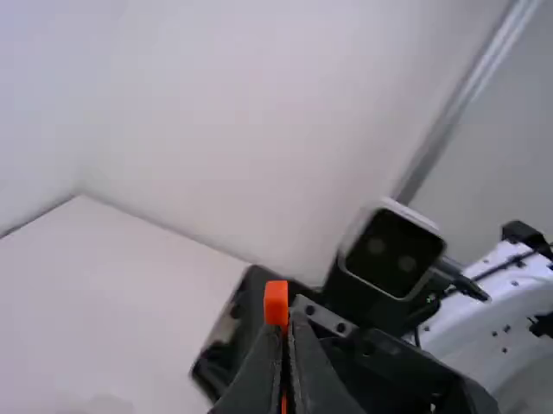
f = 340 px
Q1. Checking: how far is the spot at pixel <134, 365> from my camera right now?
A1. roughly 21.4 in

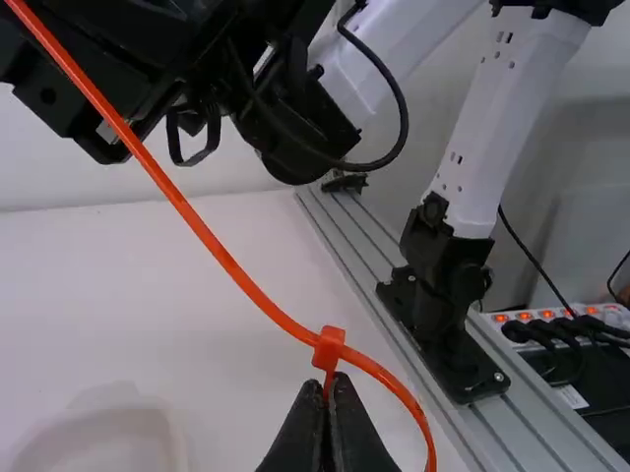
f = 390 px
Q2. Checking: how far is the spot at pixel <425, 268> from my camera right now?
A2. roughly 15.8 in

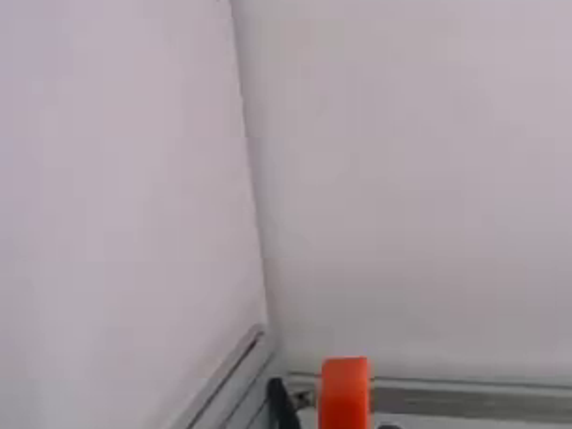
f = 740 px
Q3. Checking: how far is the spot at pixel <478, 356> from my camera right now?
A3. roughly 37.8 in

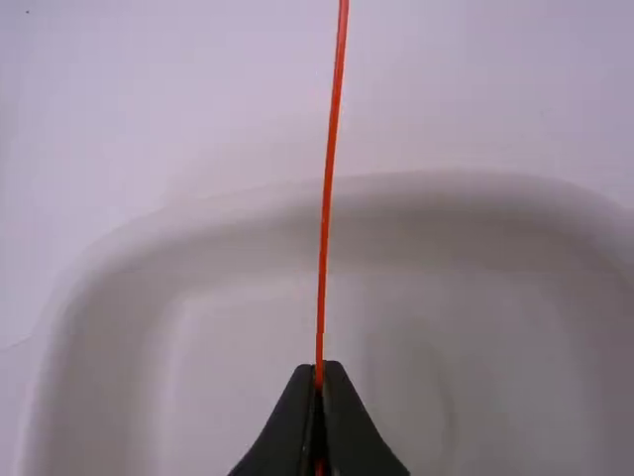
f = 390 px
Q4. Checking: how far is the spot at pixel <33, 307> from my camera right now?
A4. roughly 7.6 in

